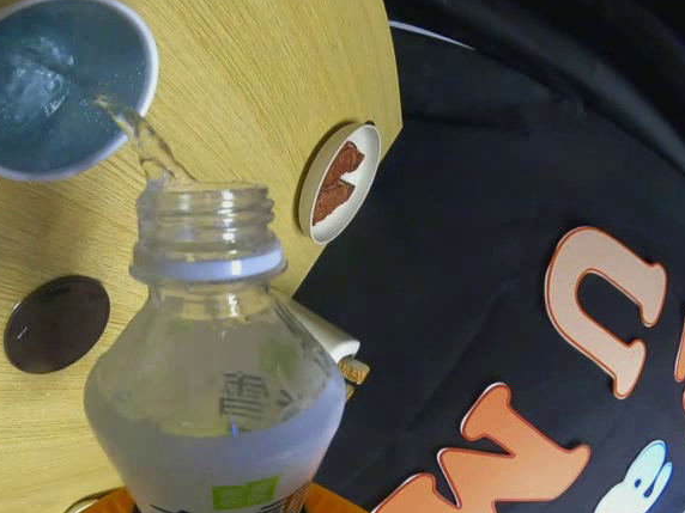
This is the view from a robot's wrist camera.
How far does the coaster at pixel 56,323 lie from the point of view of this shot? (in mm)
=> 287 mm
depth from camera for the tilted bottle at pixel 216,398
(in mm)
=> 68 mm
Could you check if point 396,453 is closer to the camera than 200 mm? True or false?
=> False
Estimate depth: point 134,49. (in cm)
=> 15.9 cm
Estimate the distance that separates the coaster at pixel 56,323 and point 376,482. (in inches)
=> 22.5 in
